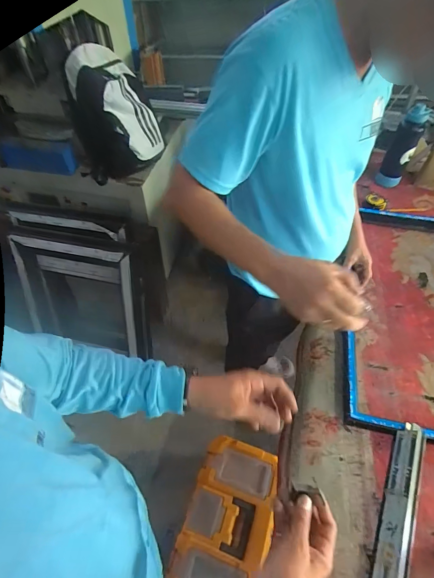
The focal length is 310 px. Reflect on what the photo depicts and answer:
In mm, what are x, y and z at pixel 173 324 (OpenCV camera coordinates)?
(-250, 202, 1809)

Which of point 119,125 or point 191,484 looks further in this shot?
point 191,484

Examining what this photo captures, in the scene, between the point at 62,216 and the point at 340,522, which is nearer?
the point at 340,522

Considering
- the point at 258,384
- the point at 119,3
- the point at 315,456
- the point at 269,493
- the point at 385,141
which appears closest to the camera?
the point at 258,384

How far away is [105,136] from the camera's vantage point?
3.867 feet

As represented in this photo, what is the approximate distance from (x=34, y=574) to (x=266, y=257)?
0.402 meters

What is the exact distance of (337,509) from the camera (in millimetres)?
613

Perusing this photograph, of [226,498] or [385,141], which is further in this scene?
[385,141]

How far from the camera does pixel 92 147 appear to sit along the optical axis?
1223mm

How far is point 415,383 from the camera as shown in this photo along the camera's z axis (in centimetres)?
77.5

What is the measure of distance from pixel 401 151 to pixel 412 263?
1.562ft

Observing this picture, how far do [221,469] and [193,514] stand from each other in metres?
0.161

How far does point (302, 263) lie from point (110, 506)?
0.401 meters

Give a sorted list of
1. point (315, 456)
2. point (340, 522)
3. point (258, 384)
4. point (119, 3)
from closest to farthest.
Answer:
point (258, 384)
point (340, 522)
point (315, 456)
point (119, 3)

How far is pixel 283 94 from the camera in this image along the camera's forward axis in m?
0.484

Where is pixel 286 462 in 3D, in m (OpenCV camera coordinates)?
(0.157, 0.393, 0.712)

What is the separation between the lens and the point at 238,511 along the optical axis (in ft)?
3.460

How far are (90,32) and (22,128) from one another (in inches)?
20.52

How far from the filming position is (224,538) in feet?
3.315

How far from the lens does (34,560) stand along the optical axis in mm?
247

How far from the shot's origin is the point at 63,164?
1.280 meters

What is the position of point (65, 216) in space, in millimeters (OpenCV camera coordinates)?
(-679, -328, 1415)

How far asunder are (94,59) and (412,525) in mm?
1548
